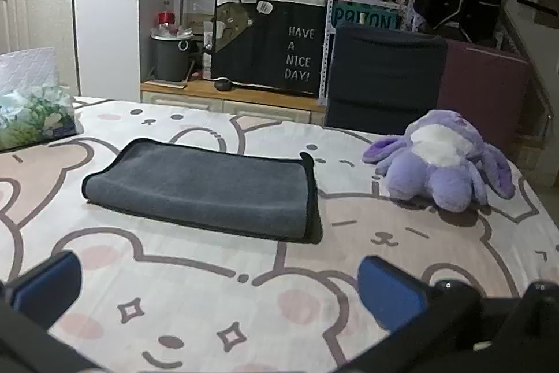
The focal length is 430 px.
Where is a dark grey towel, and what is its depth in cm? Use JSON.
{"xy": [181, 184], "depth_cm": 58.6}
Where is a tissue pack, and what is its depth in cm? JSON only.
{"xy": [23, 106], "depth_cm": 66.7}
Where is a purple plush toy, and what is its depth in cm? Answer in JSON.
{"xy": [438, 158], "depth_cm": 56.3}
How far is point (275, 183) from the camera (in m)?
0.602
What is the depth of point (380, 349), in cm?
6.4
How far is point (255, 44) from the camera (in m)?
2.305
